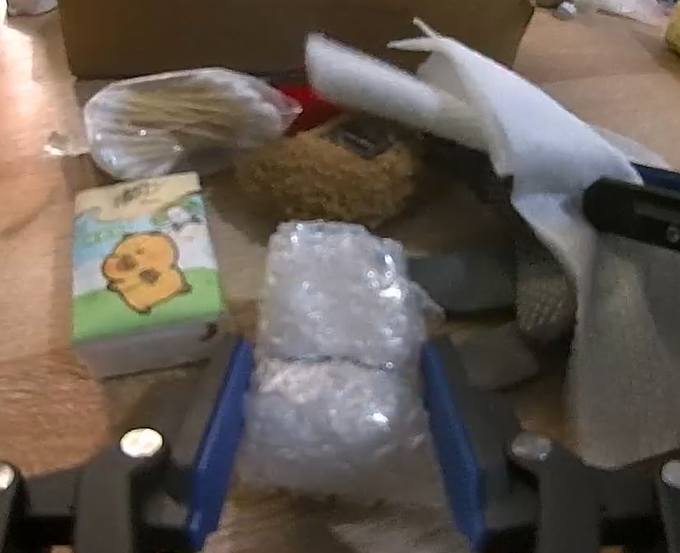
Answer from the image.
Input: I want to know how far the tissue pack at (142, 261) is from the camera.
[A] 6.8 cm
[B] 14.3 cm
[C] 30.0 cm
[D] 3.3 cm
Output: [B] 14.3 cm
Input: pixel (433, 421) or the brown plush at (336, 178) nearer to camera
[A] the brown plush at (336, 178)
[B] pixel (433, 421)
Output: [B] pixel (433, 421)
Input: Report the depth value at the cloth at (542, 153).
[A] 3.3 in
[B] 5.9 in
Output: [B] 5.9 in
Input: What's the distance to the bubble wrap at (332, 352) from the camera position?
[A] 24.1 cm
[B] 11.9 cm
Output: [B] 11.9 cm
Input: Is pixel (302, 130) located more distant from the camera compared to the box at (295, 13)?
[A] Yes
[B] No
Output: [B] No
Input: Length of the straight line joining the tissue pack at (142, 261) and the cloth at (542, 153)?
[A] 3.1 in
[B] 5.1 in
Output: [B] 5.1 in
